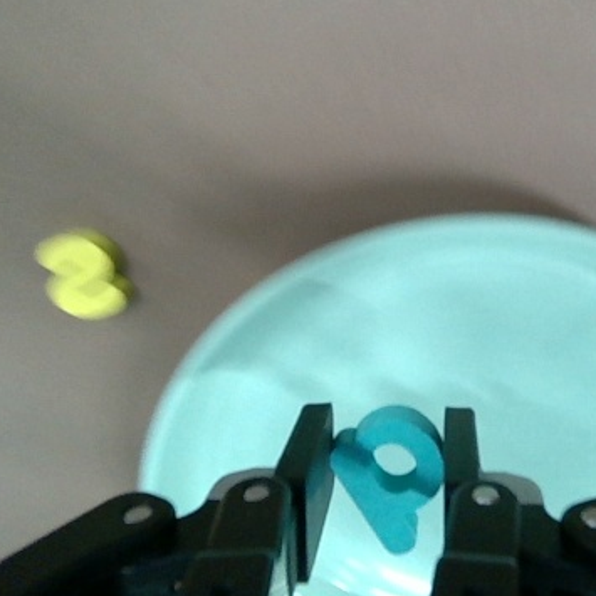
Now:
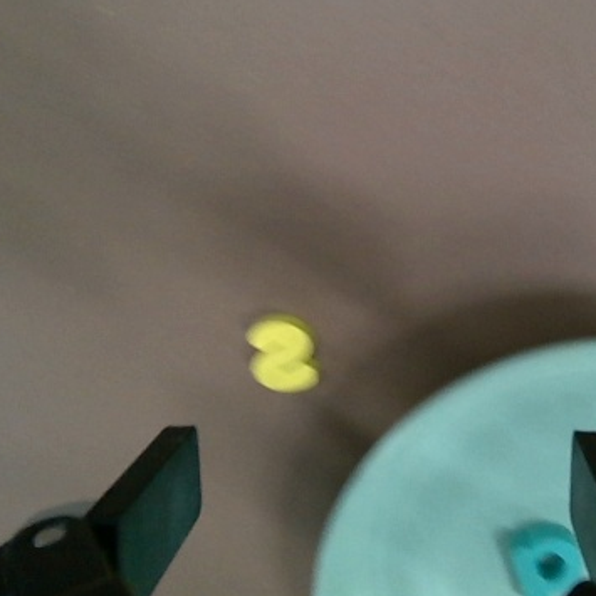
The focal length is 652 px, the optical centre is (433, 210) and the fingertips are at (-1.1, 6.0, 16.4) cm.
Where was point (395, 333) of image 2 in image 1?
[217, 240]
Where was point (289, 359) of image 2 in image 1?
[89, 280]
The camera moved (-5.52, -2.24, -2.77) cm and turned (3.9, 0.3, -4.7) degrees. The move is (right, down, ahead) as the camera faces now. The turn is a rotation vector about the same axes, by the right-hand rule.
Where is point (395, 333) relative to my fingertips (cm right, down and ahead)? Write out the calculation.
Same point in image 1: (217, 240)
Lens distortion: small
Without the rotation = (217, 240) rotated by (-3.9, -0.3, 4.7) degrees = (209, 267)
Shift in x = 209 - 395 = -186 px
Pixels from centre = 209 - 433 = -224 px
Depth = (focal length * move right - pixels from centre * move ahead) / shift = (652 * (-5.52) - (-224) * (-2.77)) / (-186) = (-3599.04 - 620.48) / (-186) = -4219.52 / (-186) = 22.7 cm
Right of the camera = (x - centre x) * depth / focal length = (395 - 433) * 22.7 / 652 = -1.3 cm
Down from the camera = (y - centre y) * depth / focal length = (333 - 210) * 22.7 / 652 = 4.3 cm
Offset = (right, down, depth) - fingertips = (-1.3, 4.3, 22.7) - (-1.1, 6.0, 16.4) = (-0.2, -1.7, 6.3) cm
Would the fingertips close on that exact spot? no
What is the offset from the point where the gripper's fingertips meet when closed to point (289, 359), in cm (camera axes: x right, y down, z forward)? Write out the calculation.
Same point in image 1: (89, 280)
Lens distortion: small
Without the rotation = (89, 280) rotated by (-3.9, -0.3, 4.7) degrees = (75, 296)
Shift in x = 75 - 289 = -214 px
Pixels from centre = 75 - 433 = -358 px
Depth = (focal length * move right - pixels from centre * move ahead) / shift = (652 * (-5.52) - (-358) * (-2.77)) / (-214) = (-3599.04 - 991.66) / (-214) = -4590.7 / (-214) = 21.5 cm
Right of the camera = (x - centre x) * depth / focal length = (289 - 433) * 21.5 / 652 = -4.7 cm
Down from the camera = (y - centre y) * depth / focal length = (359 - 210) * 21.5 / 652 = 4.9 cm
Offset = (right, down, depth) - fingertips = (-4.7, 4.9, 21.5) - (-1.1, 6.0, 16.4) = (-3.6, -1.1, 5.1) cm
Would the fingertips close on that exact spot? no
